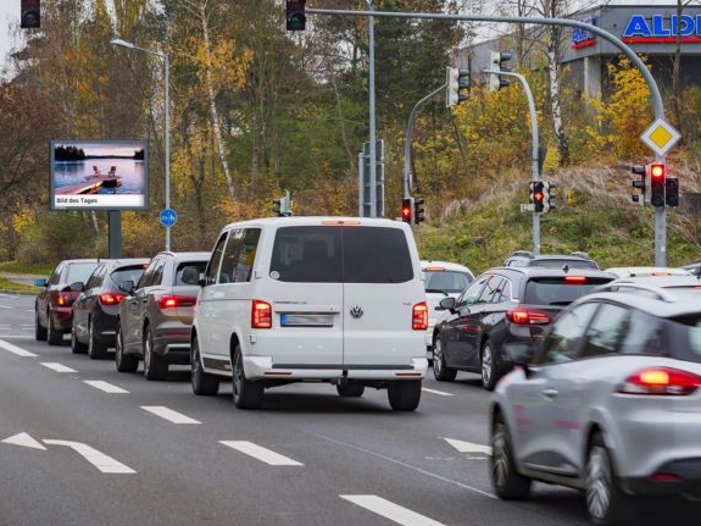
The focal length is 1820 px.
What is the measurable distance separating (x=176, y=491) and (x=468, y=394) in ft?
32.6

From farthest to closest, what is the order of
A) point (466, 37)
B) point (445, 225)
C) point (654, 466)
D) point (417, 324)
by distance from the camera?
point (466, 37), point (445, 225), point (417, 324), point (654, 466)

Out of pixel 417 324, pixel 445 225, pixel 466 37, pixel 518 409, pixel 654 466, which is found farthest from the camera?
pixel 466 37

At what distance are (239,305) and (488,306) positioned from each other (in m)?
4.59

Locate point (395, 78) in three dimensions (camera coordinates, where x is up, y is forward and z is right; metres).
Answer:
(7.19, 70.94, 1.76)

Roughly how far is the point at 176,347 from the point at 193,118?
56790 mm

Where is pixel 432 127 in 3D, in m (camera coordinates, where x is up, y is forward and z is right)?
(5.38, 72.24, 3.25)

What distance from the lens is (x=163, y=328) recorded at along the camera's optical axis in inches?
896

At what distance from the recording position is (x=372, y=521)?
10.5 m

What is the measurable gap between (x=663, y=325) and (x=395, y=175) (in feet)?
192

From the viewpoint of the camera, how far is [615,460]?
9.83 metres

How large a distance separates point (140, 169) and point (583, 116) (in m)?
17.5

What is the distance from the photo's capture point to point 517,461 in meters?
11.4

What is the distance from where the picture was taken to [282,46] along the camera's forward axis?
74.4 m

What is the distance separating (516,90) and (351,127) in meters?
9.75

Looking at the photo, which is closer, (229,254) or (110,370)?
(229,254)

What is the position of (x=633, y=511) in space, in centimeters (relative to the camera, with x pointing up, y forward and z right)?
(-135, 993, 154)

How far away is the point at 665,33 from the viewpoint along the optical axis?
78.9 m

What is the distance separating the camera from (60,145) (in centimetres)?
6197

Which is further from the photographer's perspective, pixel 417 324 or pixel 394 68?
pixel 394 68

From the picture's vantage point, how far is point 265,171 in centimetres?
7872

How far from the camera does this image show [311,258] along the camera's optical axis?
59.1 feet
